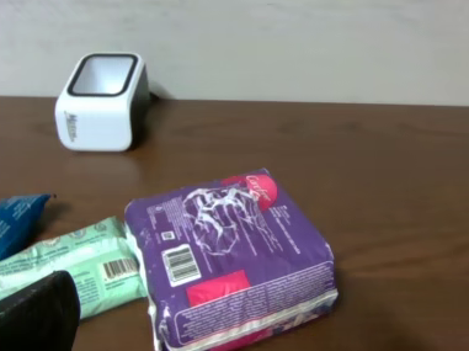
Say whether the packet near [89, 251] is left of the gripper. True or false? true
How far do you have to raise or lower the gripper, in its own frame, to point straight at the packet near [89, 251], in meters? 0.109 m down
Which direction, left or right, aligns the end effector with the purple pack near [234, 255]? left
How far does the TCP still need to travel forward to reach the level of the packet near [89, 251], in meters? roughly 0.164 m
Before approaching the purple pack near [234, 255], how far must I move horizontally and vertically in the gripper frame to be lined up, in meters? 0.026 m left / 0.090 m down
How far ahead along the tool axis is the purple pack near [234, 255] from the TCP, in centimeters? roughly 13.7 cm
